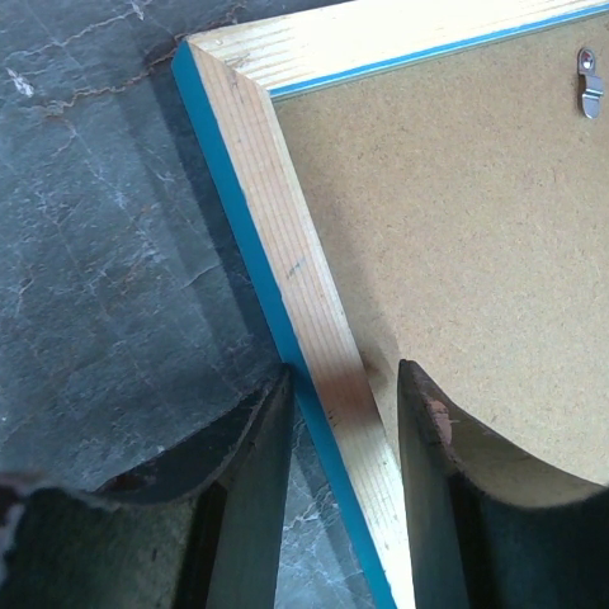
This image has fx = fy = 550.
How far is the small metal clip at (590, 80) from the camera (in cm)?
17.8
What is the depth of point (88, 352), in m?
0.131
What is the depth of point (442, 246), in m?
0.161
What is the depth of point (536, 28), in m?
0.166
